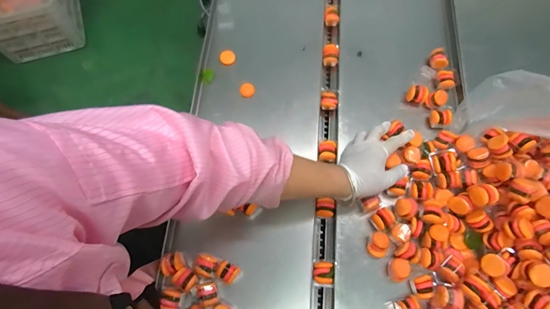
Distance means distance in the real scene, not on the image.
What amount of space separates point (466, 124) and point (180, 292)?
54.7 cm

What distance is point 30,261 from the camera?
18.7cm

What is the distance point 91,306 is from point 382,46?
1.06 meters

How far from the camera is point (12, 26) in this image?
1315 mm

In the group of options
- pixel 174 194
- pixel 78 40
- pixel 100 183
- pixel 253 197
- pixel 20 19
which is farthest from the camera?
pixel 78 40

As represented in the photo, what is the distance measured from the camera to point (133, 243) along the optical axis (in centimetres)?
68.3

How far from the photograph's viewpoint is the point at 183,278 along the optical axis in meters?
0.47

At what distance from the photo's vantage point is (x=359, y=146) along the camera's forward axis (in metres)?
0.51

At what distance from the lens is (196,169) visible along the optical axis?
327 millimetres

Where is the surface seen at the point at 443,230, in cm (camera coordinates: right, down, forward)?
(25.6, 11.6, 48.1)

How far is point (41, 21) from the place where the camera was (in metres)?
1.33

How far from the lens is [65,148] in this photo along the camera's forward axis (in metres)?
0.23

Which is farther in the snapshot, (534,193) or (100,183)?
(534,193)

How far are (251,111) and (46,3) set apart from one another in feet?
4.29

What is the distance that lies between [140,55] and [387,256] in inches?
63.35

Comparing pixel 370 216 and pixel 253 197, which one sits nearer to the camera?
pixel 253 197

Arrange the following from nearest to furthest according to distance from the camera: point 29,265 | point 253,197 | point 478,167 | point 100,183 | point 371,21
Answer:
1. point 29,265
2. point 100,183
3. point 253,197
4. point 478,167
5. point 371,21

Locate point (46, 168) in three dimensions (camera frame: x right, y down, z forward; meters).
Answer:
(-0.149, 0.009, 0.206)

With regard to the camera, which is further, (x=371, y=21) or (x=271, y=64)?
(x=371, y=21)

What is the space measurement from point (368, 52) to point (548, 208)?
0.76m

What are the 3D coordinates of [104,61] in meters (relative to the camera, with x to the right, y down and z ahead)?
(-0.895, -0.491, 1.667)

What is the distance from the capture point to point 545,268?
16.21 inches

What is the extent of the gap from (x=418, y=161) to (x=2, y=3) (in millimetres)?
1711
